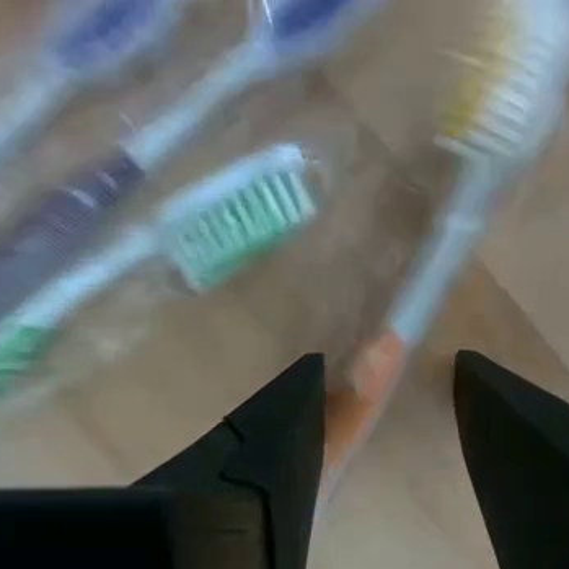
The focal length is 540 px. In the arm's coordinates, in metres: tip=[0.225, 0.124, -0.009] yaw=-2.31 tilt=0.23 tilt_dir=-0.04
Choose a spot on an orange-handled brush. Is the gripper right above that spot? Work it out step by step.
Orange-handled brush: pixel (444, 279)
Going straight down, the gripper lands at: (403, 382)
Gap right in the image ≈ 0.007 m
Gap up in the image ≈ 0.021 m
Image right, in the arm's axes = (cos(yaw), sin(yaw)) = (cos(-2.31), sin(-2.31)) = (-0.674, -0.739)
Image up, in the arm's axes = (-sin(yaw), cos(yaw)) = (0.739, -0.674)
Move = gap right × image right + gap up × image up = 0.007 × (-0.674, -0.739) + 0.021 × (0.739, -0.674) = (0.011, -0.019) m
Target = tip + move = (0.225, 0.124) + (0.011, -0.019) = (0.236, 0.105) m
Distance to move = √(0.011² + (-0.019)²) = 0.022 m
Lined up (within 0.02 m)? 0.022 ≥ 0.02, so no
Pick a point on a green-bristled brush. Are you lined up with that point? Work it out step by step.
Green-bristled brush: pixel (185, 229)
Going straight down, the gripper lands at: (403, 382)
Gap right in the image ≈ -0.043 m
Gap up in the image ≈ 0.031 m
Image right, in the arm's axes = (cos(yaw), sin(yaw)) = (cos(-2.31), sin(-2.31)) = (-0.674, -0.739)
Image up, in the arm's axes = (-sin(yaw), cos(yaw)) = (0.739, -0.674)
Move = gap right × image right + gap up × image up = -0.043 × (-0.674, -0.739) + 0.031 × (0.739, -0.674) = (0.052, 0.011) m
Target = tip + move = (0.225, 0.124) + (0.052, 0.011) = (0.277, 0.135) m
Distance to move = √(0.052² + 0.011²) = 0.053 m
Lined up (within 0.02 m)? 0.053 ≥ 0.02, so no
